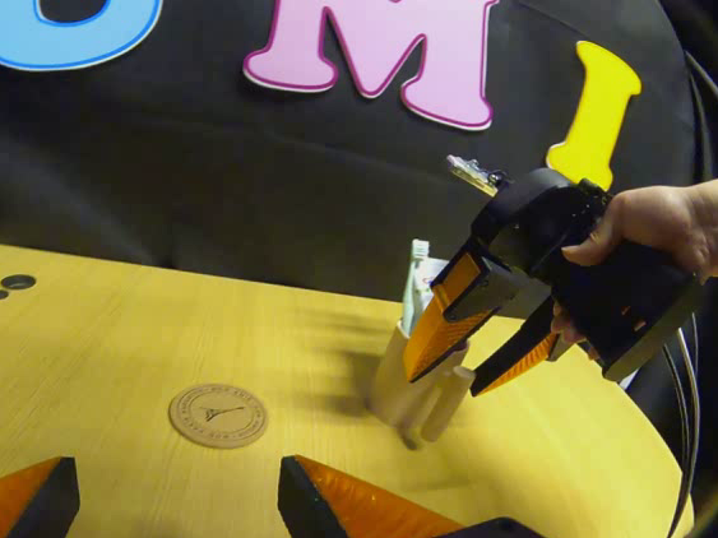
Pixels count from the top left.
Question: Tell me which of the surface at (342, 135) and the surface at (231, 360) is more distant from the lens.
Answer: surface at (342, 135)

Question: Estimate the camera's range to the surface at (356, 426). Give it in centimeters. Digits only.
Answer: 37.5

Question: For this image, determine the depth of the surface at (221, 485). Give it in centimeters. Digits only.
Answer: 24.6

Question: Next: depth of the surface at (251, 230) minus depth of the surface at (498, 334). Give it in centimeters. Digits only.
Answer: -11.5

